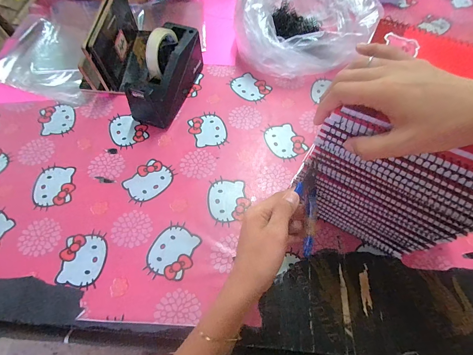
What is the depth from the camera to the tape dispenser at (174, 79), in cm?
51.2
